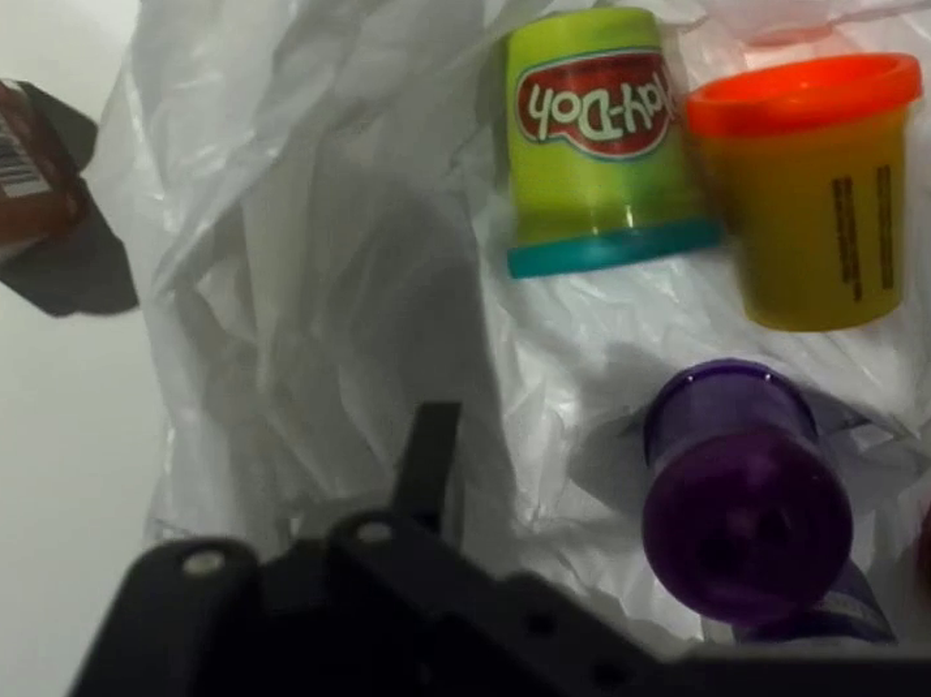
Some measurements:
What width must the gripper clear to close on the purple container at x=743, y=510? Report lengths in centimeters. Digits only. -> 4.1
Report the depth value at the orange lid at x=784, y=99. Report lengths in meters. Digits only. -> 0.198
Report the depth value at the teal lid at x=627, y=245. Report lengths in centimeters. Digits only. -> 20.2
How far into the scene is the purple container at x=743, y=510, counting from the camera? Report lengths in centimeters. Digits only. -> 20.4
